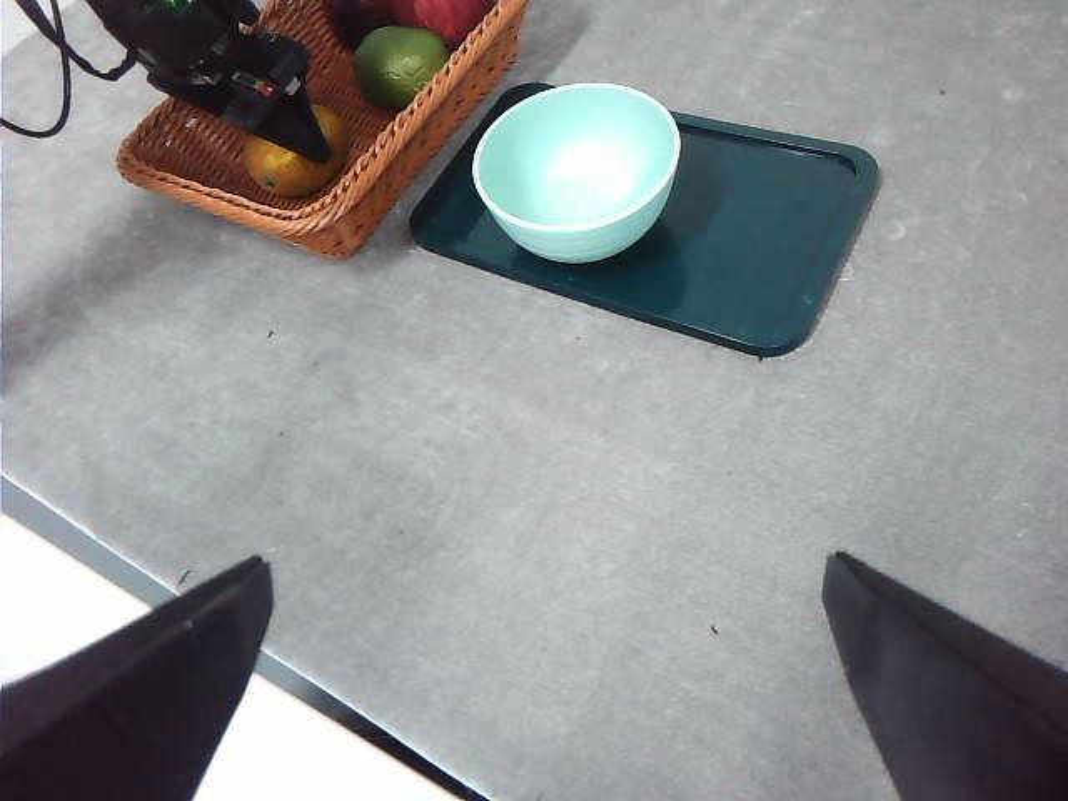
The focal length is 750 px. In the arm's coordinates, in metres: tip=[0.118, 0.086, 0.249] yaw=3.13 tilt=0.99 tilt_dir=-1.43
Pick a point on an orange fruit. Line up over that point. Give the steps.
Orange fruit: at (286, 164)
Going straight down, the gripper lands at: (669, 786)
Gap right in the image ~ -0.212 m
Gap up in the image ~ 0.357 m
Image right, in the arm's axes = (cos(yaw), sin(yaw)) = (cos(3.13), sin(3.13)) = (-1.000, 0.012)
Image up, in the arm's axes = (-sin(yaw), cos(yaw)) = (-0.012, -1.000)
Move = gap right * image right + gap up * image up = -0.212 * (-1.000, 0.012) + 0.357 * (-0.012, -1.000) = (0.208, -0.360) m
Goal = tip + move = (0.118, 0.086) + (0.208, -0.360) = (0.326, -0.274) m
Length of the move = sqrt(0.208**2 + (-0.360)**2) = 0.416 m
Lined up before moving (within 0.02 m)? 0.416 >= 0.02, so no
